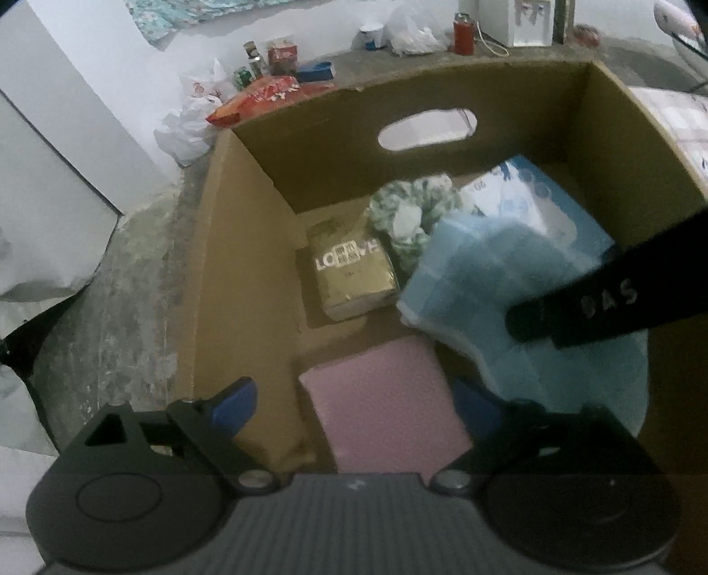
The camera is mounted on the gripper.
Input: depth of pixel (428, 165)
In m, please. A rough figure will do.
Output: around 0.28 m
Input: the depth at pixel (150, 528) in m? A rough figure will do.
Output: around 0.04 m
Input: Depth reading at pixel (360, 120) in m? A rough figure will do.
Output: around 0.24 m
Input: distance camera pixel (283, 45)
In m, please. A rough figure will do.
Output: around 1.19 m
